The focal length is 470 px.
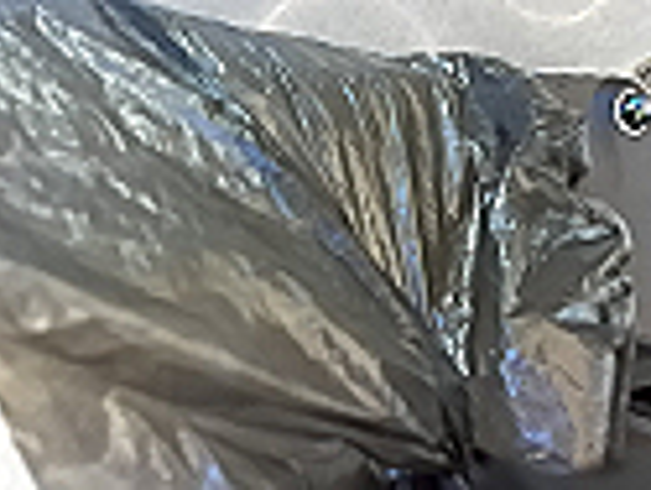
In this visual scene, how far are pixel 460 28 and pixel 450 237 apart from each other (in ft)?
1.885

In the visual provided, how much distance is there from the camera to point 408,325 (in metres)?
0.126

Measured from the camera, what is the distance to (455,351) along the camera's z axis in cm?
12.6

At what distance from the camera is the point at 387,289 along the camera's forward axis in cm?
12.8

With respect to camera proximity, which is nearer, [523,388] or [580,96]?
[523,388]

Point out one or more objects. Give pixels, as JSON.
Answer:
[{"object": "trash bag", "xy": [210, 237]}]

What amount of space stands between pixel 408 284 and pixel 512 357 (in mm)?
33

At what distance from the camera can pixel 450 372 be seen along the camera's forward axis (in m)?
0.123

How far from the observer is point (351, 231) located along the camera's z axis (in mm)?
139

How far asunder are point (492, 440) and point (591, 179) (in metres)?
0.515

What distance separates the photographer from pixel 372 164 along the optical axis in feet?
0.484

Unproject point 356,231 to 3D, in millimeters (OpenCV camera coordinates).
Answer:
(9, -4, 141)

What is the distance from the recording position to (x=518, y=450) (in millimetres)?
119

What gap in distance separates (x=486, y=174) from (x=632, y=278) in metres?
0.511

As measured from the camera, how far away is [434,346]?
4.94 inches

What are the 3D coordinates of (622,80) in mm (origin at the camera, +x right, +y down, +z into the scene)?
(368, -204, 564)

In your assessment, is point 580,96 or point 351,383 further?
point 580,96
